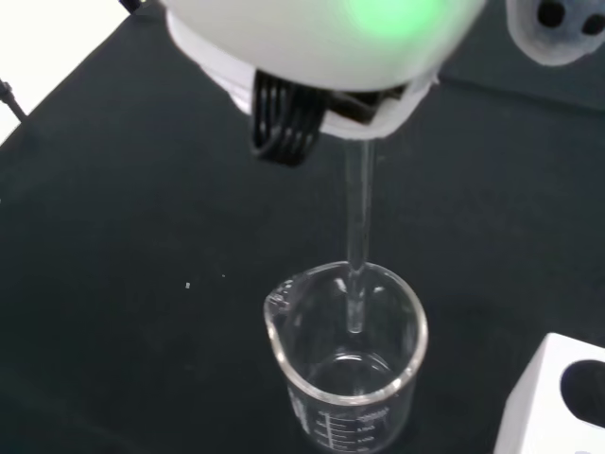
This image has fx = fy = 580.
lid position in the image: not found
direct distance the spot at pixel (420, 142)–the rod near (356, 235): 10 cm
